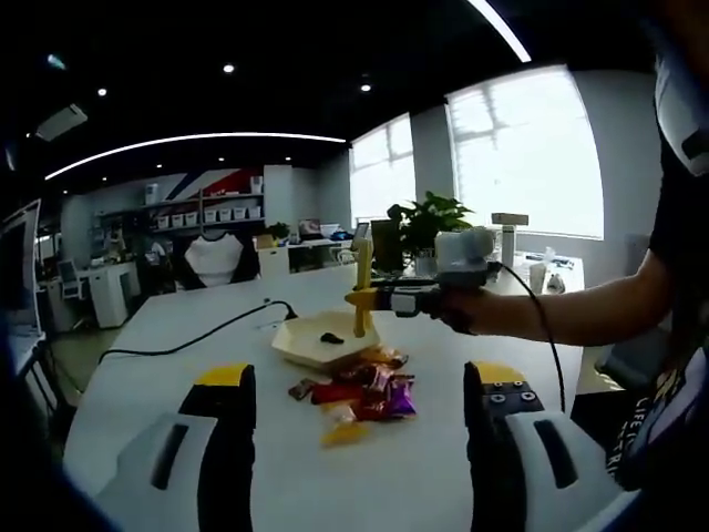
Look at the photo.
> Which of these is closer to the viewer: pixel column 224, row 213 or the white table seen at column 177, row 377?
the white table seen at column 177, row 377
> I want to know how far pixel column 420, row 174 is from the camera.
112.5 inches
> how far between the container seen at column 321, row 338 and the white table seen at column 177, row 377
11.9 inches
